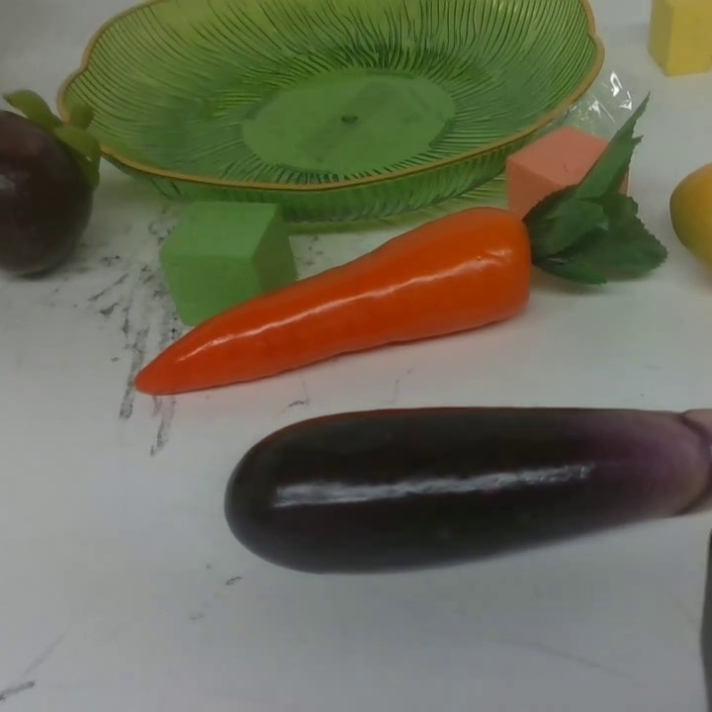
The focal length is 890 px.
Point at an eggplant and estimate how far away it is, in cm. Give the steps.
Location: (402, 488)
Edge pixels: (507, 408), (517, 551)
Size in the image = sqrt((517 - 507)**2 + (551 - 408)**2) = 143 px
Actual size ~ 4.0 cm
Distance = focal length * actual size / size in the image = 890 * 4.0 / 143 = 24.9 cm
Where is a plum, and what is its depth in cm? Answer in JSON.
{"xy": [3, 164], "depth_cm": 32.4}
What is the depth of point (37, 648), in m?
0.25
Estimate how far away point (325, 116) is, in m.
0.46
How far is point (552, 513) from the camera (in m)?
0.24
